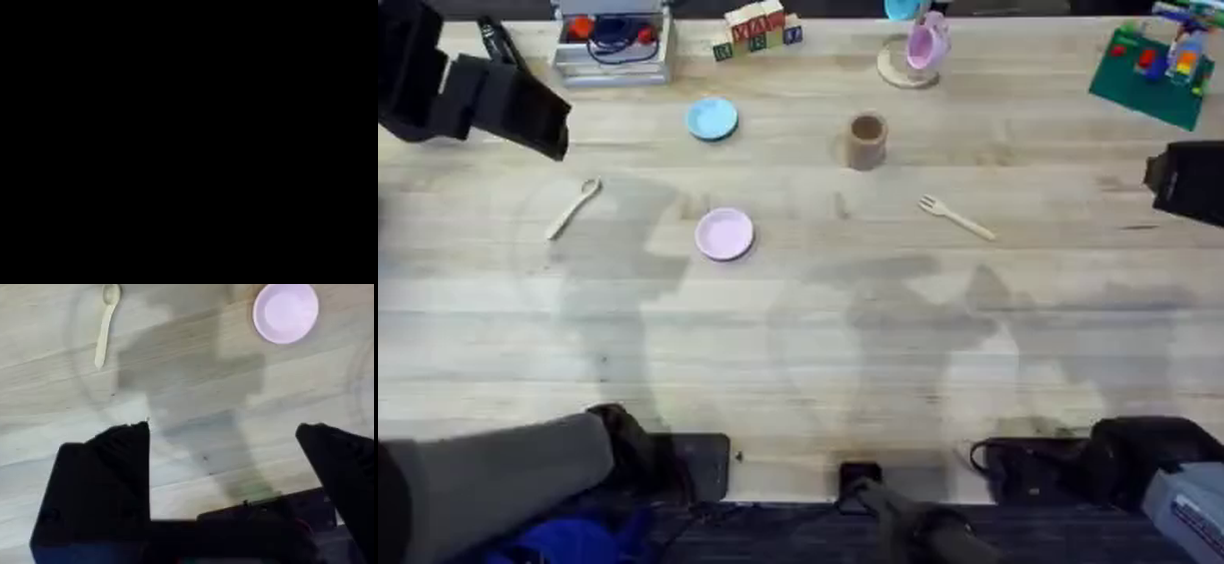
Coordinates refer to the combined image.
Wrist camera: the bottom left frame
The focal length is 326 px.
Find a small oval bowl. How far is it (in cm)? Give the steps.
Location: (286, 310)
Edge pixels: (253, 310), (318, 310)
Size in the image = 318 − 253 = 65 px
Actual size ≈ 8.0 cm
Distance = focal length × actual size / size in the image = 326 × 8.0 / 65 = 40.1 cm
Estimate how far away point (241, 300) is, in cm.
41.5
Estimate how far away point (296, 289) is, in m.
0.402
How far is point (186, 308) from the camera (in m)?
0.420
